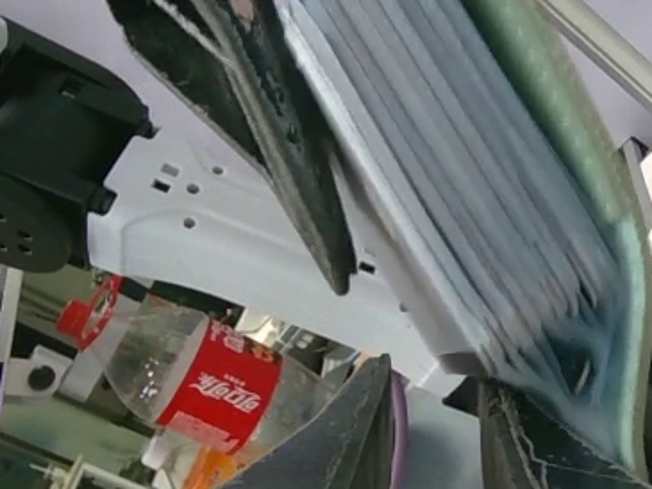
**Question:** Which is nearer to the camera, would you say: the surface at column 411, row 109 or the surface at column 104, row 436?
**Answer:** surface at column 411, row 109

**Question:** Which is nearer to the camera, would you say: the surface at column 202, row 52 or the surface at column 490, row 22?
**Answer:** surface at column 490, row 22

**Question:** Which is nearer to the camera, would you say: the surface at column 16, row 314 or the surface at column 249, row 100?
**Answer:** surface at column 249, row 100

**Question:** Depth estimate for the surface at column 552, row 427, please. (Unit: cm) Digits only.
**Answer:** 10.0

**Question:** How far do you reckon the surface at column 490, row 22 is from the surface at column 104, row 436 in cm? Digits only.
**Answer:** 547.8

